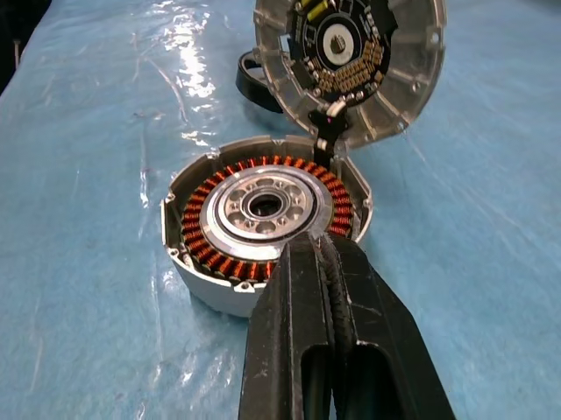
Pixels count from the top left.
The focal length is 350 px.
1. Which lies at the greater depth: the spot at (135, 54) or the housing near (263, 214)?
spot at (135, 54)
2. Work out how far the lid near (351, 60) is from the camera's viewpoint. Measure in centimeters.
14.7
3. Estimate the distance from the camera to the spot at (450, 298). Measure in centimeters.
14.8
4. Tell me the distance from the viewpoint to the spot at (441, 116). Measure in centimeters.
23.8
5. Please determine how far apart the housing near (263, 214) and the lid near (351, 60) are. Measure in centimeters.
7.7
